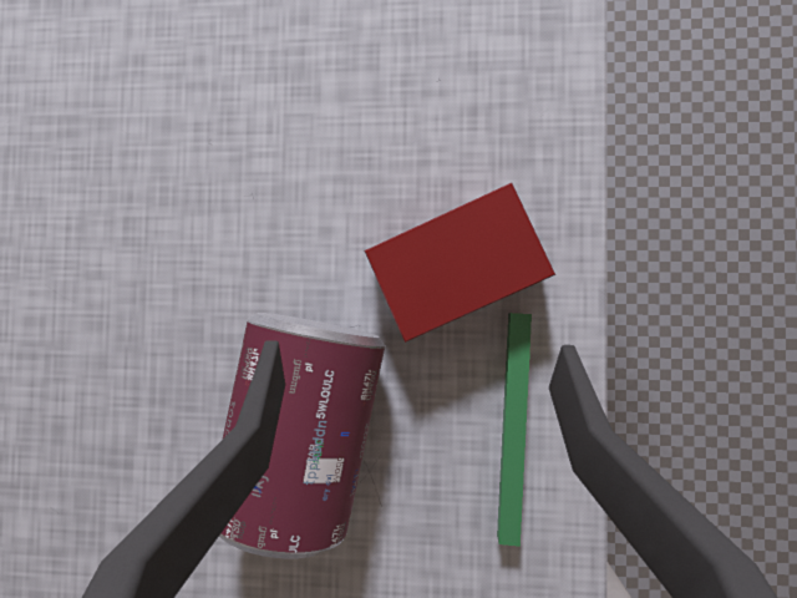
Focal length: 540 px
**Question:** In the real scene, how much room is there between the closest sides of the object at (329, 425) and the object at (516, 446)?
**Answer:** ~0.071 metres

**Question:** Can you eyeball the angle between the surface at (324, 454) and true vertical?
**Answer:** ~53°

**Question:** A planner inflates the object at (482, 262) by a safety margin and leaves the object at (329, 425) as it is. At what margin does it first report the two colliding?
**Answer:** ~0.011 metres

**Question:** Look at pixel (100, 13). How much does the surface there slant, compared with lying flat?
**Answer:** ~0°

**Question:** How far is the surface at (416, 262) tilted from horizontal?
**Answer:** ~0°

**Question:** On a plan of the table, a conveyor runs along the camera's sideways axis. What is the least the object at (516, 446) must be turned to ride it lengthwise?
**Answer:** ~87°

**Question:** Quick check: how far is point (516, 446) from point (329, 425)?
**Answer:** ~0.111 metres

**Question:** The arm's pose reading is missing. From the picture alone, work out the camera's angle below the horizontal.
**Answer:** ~84°

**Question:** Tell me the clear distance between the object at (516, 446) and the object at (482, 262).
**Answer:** ~0.009 metres

